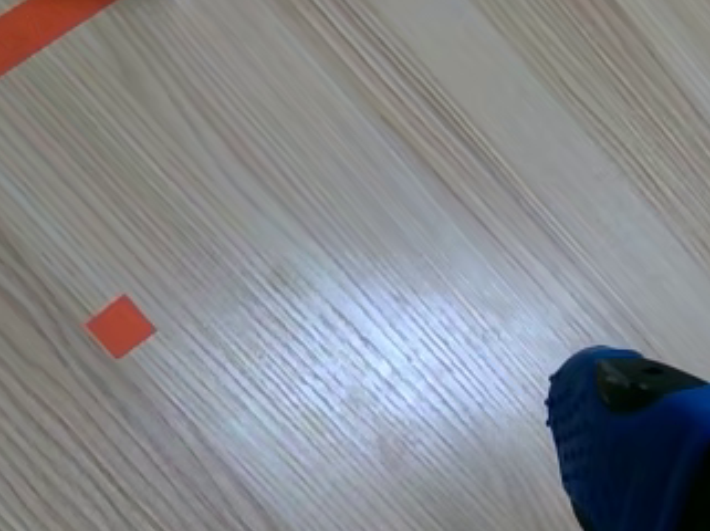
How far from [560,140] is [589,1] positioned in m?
0.088

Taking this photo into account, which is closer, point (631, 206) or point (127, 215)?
point (127, 215)

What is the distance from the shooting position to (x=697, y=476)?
93 mm

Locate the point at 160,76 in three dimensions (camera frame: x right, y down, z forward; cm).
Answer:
(-8.3, -8.0, 37.4)

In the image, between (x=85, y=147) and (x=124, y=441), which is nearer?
(x=124, y=441)

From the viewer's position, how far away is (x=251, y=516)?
33.4 centimetres

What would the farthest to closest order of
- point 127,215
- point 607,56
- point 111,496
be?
point 607,56, point 127,215, point 111,496

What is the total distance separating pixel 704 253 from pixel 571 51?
127mm

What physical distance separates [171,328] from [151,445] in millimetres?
48

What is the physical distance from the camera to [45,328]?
326 millimetres

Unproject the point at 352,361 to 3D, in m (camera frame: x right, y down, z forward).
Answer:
(-0.001, 0.042, 0.371)

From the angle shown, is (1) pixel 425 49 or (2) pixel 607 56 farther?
(2) pixel 607 56

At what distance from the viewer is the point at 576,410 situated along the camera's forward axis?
11.5cm

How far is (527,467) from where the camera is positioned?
389mm

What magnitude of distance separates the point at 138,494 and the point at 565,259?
232 millimetres

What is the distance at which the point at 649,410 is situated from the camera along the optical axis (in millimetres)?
99

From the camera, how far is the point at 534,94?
45.0 centimetres

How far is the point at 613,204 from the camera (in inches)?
17.71

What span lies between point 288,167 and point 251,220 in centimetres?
3.2

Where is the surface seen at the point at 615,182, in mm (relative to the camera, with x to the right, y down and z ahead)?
(133, -42, 455)

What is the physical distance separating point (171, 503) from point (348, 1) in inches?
9.69

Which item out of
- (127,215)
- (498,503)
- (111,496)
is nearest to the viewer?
(111,496)

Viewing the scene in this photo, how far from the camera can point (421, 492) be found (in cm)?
36.5
